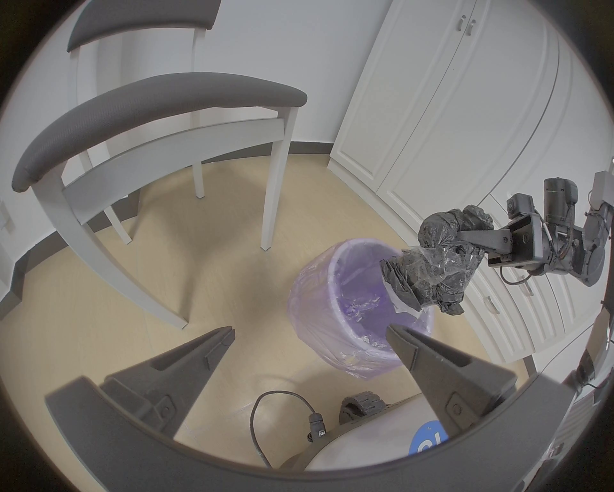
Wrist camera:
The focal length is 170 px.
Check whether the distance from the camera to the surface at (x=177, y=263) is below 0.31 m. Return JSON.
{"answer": false}
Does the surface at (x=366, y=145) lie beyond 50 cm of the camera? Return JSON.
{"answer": true}
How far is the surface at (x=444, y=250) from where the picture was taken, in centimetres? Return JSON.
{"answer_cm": 14.3}
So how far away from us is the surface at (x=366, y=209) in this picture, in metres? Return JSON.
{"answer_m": 0.855}
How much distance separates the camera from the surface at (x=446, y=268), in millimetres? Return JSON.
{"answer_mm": 138}
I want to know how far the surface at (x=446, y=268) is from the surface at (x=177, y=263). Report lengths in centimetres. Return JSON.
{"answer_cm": 58.7}
